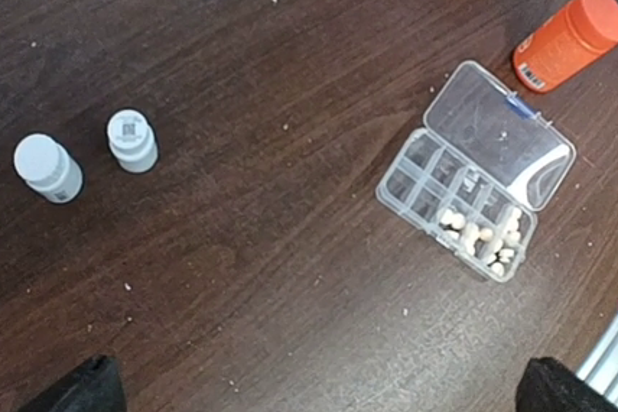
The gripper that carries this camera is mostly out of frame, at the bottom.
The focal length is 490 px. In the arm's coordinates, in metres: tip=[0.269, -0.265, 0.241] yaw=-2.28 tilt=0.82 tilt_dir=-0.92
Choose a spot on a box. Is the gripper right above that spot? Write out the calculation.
Box: pixel (474, 169)
Spot straight below the gripper: (246, 343)
Offset right in the picture ≈ 0.172 m
Offset up in the picture ≈ 0.130 m
Picture right, in the arm's axes = (cos(yaw), sin(yaw)) = (cos(-2.28), sin(-2.28)) = (-0.651, -0.759)
Picture up, in the arm's axes = (-sin(yaw), cos(yaw)) = (0.759, -0.651)
Move = offset right * picture right + offset up * picture up = 0.172 * (-0.651, -0.759) + 0.130 * (0.759, -0.651) = (-0.013, -0.215) m
Goal = tip + move = (0.269, -0.265) + (-0.013, -0.215) = (0.256, -0.480) m
Distance to move = sqrt((-0.013)^2 + (-0.215)^2) = 0.215 m
Lined up (within 0.02 m)? 0.215 >= 0.02, so no
